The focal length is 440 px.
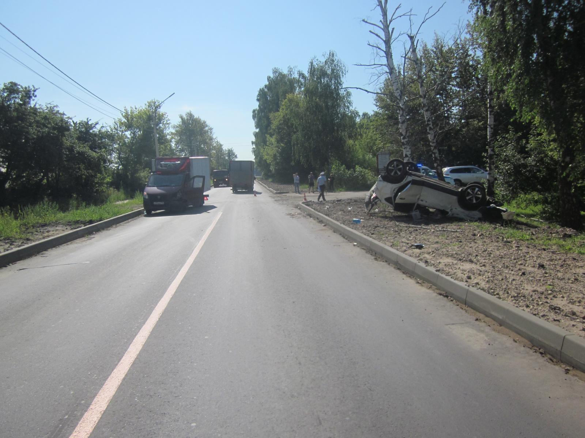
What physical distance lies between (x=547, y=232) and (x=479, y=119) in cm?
2535

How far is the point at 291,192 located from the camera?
127ft

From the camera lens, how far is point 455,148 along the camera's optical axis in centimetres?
3559

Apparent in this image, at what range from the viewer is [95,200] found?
99.8ft

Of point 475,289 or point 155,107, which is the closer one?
point 475,289

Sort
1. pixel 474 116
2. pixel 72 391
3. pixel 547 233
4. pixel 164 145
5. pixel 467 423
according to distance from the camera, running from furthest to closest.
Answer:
pixel 164 145, pixel 474 116, pixel 547 233, pixel 72 391, pixel 467 423

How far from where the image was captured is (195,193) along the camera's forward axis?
24.1 meters

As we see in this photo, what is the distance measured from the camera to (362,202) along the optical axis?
78.2 ft

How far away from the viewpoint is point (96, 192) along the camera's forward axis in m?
31.5

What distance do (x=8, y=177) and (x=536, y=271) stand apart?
90.9ft

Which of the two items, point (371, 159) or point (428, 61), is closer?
point (428, 61)

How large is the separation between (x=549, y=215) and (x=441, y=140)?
2365 cm

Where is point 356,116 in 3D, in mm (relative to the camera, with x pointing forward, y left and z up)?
(41219, -6068, 9733)

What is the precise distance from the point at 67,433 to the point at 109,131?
47998mm

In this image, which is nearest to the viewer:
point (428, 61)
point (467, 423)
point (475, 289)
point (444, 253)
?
point (467, 423)

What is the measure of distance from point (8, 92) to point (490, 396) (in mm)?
27388

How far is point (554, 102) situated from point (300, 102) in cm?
3369

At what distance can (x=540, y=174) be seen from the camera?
15.4 meters

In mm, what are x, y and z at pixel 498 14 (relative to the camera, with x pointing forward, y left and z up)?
(10141, -4802, 4776)

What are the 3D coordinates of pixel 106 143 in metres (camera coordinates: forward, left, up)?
(35.22, 15.02, 6.10)

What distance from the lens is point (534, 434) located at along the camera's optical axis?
9.95 feet

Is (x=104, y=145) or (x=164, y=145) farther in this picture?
(x=164, y=145)

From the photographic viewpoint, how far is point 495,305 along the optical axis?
5.37m
